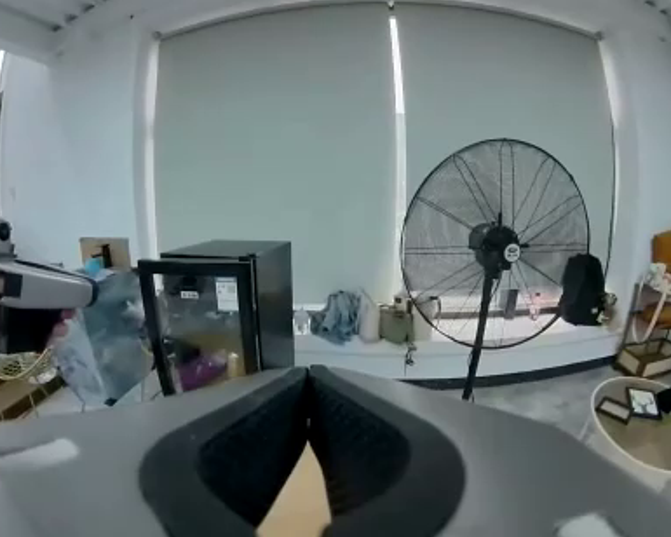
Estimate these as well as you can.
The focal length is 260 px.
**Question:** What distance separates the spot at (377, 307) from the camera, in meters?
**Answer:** About 1.518 m.

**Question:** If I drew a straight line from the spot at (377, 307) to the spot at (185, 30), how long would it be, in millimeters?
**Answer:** About 2338 mm.

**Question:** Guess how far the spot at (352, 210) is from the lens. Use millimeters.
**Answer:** About 1596 mm.

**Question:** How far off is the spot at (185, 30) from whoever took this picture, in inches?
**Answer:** About 49.9 in.

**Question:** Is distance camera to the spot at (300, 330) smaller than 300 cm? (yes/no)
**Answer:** Yes.

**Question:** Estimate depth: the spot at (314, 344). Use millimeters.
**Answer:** About 1618 mm.

